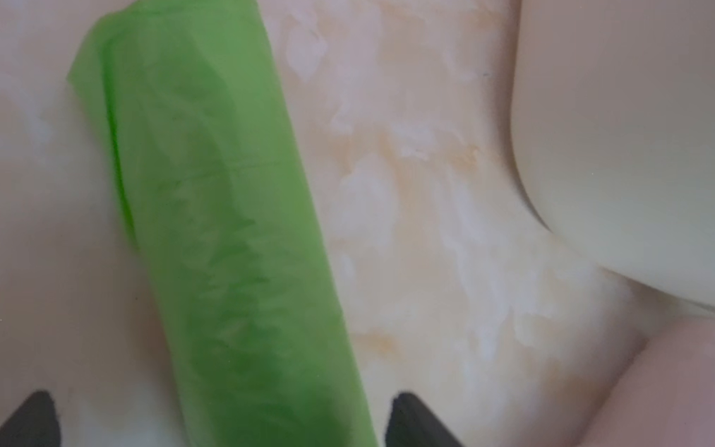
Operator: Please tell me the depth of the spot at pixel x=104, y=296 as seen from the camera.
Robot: 11.5 centimetres
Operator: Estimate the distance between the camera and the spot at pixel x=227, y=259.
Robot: 9.6 centimetres
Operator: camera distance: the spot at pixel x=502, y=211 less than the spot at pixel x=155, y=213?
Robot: No
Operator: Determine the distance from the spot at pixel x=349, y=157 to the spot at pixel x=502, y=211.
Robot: 6.9 centimetres
